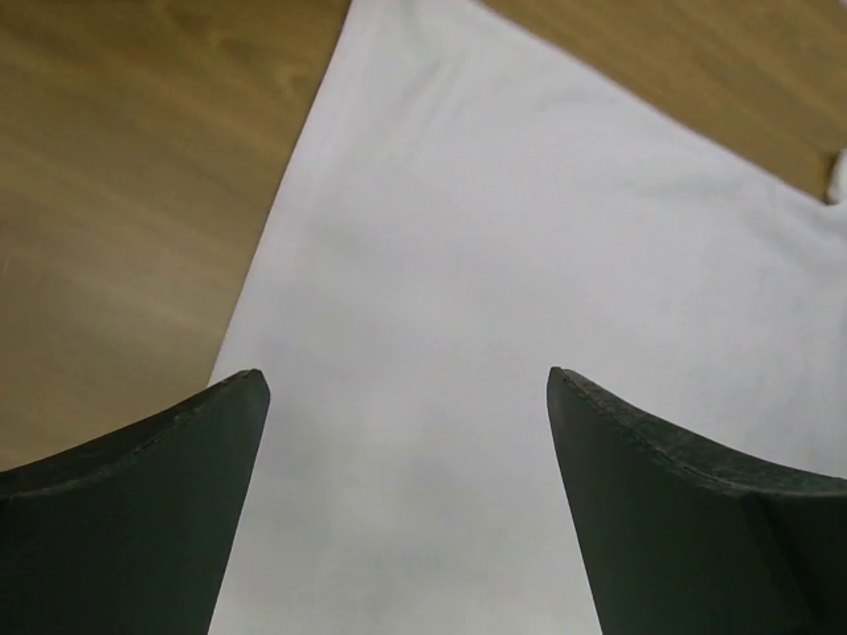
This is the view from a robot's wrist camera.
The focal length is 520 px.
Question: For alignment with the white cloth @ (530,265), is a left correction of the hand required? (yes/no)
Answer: No

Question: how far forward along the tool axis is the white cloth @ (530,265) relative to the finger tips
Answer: Approx. 12.1 centimetres

